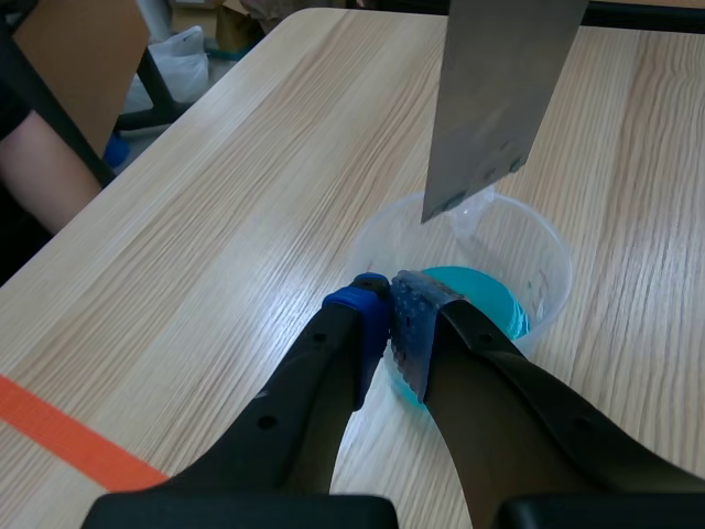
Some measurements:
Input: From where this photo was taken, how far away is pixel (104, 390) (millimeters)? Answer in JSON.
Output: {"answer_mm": 269}
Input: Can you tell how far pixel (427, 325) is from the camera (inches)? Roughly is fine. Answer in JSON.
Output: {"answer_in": 4}
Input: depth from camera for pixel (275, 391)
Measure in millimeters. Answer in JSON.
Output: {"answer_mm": 75}
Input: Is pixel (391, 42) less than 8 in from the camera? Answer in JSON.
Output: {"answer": false}
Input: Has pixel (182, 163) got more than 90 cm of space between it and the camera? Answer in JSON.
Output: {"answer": false}
